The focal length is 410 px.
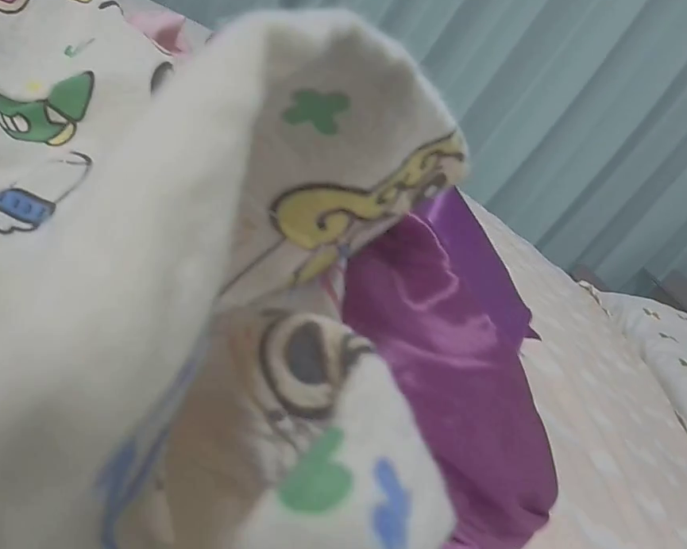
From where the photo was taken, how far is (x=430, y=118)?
0.079 metres

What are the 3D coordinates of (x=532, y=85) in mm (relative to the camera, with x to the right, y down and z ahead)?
(555, -579, 1156)

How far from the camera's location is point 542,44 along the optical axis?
1.105m

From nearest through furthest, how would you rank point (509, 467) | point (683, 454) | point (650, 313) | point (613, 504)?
point (509, 467) → point (613, 504) → point (683, 454) → point (650, 313)

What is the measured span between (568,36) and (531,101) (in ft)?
0.751

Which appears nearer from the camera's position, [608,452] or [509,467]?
[509,467]

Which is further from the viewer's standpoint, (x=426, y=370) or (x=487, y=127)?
(x=487, y=127)

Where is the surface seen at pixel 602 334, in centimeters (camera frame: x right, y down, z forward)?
(42.4, 8.2, 61.0)

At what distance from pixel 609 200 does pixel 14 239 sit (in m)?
1.477

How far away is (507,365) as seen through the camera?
0.437 feet

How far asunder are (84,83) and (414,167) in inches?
4.94

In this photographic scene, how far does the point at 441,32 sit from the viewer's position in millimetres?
1168

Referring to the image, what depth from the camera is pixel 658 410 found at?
468mm

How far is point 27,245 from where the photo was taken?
78 mm

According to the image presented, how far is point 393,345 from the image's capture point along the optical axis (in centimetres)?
12.1

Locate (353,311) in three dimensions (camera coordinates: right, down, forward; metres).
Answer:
(0.003, 0.011, 0.125)

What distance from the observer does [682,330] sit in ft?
2.455

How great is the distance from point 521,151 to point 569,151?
0.148 meters

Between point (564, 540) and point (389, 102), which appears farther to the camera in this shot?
point (564, 540)

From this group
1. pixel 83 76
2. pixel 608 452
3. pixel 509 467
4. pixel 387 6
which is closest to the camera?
pixel 509 467

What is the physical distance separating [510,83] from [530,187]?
321 mm

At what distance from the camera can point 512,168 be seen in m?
1.255

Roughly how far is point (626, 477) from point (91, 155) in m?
0.360
